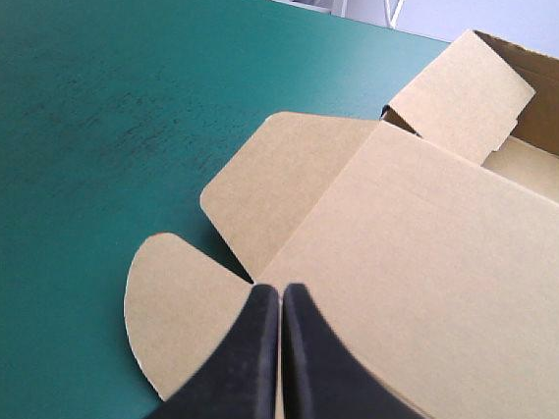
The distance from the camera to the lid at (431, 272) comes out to 32 cm.
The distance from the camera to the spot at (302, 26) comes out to 71 cm.
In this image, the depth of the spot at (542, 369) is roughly 28 cm.
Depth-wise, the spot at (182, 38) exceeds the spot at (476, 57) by 15 cm.
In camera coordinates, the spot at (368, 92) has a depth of 61 cm.
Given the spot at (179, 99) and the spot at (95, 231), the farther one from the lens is the spot at (179, 99).
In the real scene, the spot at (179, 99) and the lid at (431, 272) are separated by 37 cm, point to point.
